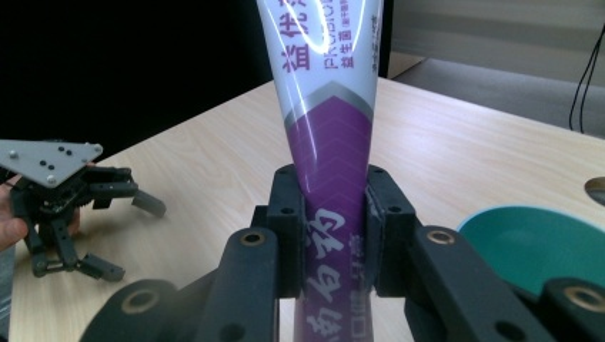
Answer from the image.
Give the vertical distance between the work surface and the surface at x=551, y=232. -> 9.1 cm
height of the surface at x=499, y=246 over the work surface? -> 7.4 cm
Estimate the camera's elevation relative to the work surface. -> 25.6 cm
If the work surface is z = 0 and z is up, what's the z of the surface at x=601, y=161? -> 0.0 cm
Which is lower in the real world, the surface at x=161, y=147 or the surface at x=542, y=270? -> the surface at x=161, y=147
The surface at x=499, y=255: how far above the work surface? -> 6.7 cm
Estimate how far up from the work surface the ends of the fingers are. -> 17.9 cm
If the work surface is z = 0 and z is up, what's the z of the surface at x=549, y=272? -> 6.5 cm
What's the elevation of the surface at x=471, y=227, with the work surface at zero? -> 9.2 cm
